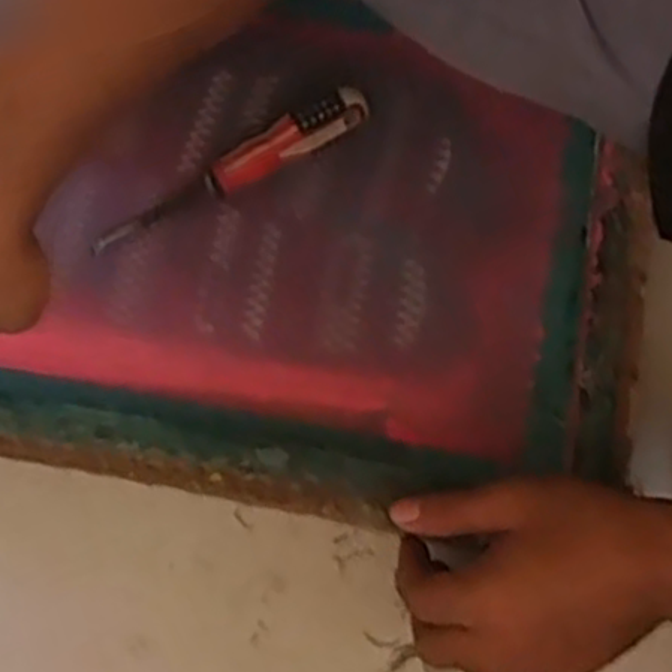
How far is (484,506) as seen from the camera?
499 millimetres

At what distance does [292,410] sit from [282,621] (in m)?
0.112

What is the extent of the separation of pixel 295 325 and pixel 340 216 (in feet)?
0.242

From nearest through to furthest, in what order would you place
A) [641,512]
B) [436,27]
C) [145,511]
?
[641,512]
[436,27]
[145,511]

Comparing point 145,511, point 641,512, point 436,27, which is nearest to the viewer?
point 641,512

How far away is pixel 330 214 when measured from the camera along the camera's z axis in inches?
24.26

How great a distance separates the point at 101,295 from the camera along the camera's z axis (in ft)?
1.969

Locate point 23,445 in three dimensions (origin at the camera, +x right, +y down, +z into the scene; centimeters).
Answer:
(-16.8, 5.7, 56.0)

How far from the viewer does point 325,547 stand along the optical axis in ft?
1.873

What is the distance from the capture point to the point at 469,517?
50.2 centimetres

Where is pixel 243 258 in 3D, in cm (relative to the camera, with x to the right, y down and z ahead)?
(-5.5, -4.8, 60.9)

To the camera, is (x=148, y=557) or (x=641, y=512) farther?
(x=148, y=557)

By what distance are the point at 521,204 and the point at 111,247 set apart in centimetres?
24.8

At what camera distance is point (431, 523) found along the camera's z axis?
512 mm

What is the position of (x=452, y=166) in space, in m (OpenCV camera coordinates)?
(0.072, -0.105, 0.616)

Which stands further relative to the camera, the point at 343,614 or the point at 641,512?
the point at 343,614

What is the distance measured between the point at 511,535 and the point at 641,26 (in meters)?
0.254

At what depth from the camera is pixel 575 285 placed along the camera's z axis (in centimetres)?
59.0

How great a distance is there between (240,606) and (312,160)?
0.260 metres

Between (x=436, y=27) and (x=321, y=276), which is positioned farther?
(x=321, y=276)

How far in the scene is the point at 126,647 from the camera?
0.561 metres

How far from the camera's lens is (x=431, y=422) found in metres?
0.581

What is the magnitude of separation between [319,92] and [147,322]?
178mm
